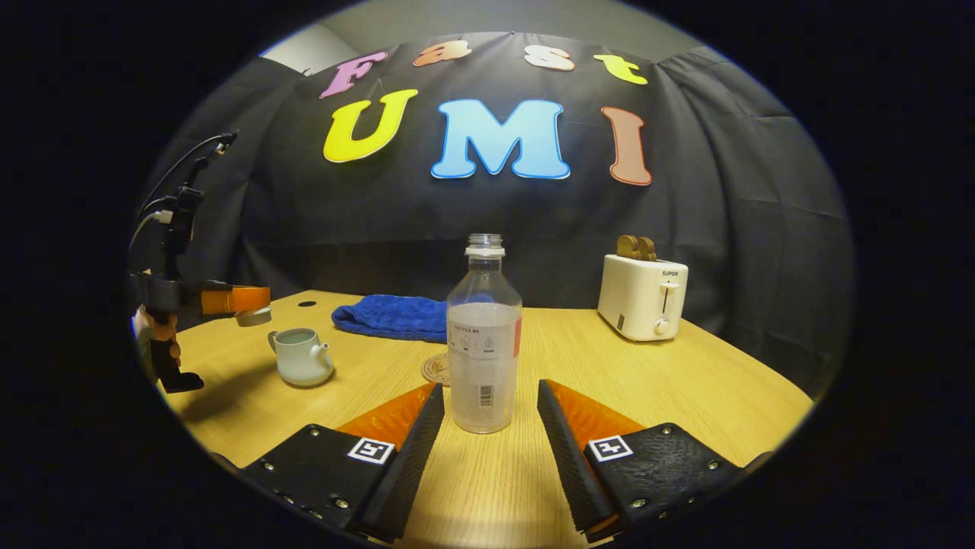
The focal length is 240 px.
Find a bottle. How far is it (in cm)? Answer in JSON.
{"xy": [482, 300], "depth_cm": 15.9}
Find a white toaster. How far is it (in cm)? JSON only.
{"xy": [644, 284], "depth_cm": 35.2}
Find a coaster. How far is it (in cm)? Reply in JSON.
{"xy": [435, 370], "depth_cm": 31.1}
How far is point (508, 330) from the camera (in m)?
0.161
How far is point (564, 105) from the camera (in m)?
0.507
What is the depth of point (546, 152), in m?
0.545
